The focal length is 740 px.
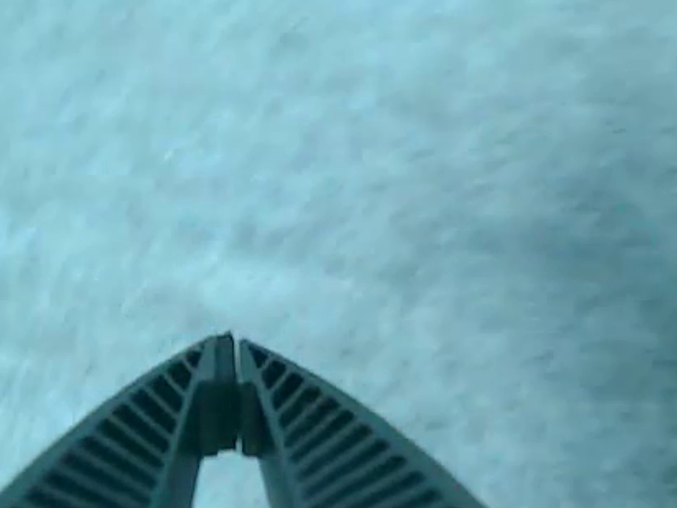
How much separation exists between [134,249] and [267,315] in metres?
0.070

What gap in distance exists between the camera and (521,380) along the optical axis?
0.316 meters

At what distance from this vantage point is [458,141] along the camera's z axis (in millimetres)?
338

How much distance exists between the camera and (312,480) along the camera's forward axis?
9.7cm

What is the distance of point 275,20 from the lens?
0.356m

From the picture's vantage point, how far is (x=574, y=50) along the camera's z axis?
34.4 cm

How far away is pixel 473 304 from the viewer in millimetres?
323

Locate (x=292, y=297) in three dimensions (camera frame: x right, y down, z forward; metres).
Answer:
(-0.020, 0.019, 0.327)

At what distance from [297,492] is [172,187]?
0.865ft

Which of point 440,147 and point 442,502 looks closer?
point 442,502

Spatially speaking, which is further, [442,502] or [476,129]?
[476,129]

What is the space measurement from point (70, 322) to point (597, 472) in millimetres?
232

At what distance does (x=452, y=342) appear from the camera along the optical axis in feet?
1.050

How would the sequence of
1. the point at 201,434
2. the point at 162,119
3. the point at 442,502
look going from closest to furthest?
the point at 442,502 → the point at 201,434 → the point at 162,119

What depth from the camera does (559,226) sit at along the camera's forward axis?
0.328 meters

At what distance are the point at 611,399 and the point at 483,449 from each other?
55mm

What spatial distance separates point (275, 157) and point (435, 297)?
96 millimetres

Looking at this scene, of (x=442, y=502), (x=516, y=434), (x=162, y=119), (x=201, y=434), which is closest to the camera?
(x=442, y=502)

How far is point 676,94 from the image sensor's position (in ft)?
1.104

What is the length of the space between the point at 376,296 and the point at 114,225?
0.412 feet

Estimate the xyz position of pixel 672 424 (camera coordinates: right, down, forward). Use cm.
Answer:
(13.2, 6.7, 30.9)

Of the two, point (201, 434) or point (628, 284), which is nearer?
point (201, 434)

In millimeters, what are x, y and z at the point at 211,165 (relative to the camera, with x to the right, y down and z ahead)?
(-59, -41, 343)
